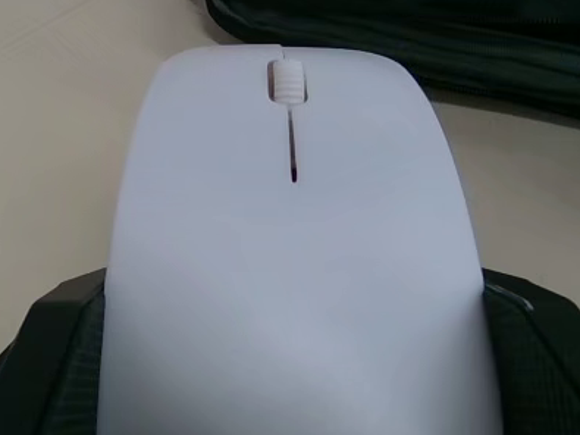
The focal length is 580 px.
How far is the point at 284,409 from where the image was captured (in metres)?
0.069

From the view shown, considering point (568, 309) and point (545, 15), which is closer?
point (568, 309)

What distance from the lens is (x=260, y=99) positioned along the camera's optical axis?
0.104 m

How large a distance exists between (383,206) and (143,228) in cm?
3.6

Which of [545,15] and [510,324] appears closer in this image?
[510,324]

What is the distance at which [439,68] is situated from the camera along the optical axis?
0.250 meters

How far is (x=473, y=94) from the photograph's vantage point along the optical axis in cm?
25.9

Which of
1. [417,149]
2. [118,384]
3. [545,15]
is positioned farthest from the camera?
[545,15]

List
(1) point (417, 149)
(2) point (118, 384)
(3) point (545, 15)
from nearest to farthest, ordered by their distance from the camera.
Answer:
(2) point (118, 384), (1) point (417, 149), (3) point (545, 15)

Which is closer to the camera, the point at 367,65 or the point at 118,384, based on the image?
the point at 118,384

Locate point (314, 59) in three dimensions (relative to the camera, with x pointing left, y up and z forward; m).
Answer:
(-0.005, 0.032, 0.117)

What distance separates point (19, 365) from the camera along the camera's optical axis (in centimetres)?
6.4

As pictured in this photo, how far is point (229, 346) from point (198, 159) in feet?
0.109

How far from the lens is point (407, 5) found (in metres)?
0.250

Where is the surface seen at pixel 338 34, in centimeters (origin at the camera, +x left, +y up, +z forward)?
(-2.1, 8.1, 25.9)

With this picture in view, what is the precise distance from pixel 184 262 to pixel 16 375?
0.084ft

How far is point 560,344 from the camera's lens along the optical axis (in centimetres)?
7.0

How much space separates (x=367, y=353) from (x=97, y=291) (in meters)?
0.038

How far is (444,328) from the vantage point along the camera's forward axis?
3.07 inches

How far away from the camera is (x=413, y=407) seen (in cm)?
7.2

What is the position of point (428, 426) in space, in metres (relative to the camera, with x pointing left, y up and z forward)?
(-0.017, -0.025, 0.072)
